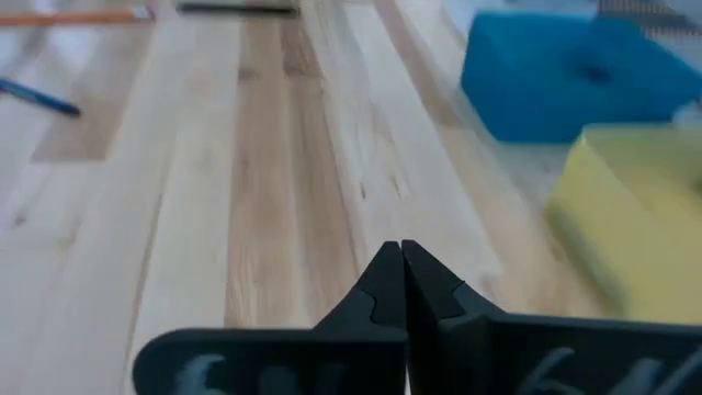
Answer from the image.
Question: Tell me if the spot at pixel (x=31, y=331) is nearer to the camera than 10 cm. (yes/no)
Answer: No.

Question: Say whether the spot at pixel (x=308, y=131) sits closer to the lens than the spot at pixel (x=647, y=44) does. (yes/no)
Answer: Yes.

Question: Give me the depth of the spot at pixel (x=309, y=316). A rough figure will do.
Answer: Around 20 cm.

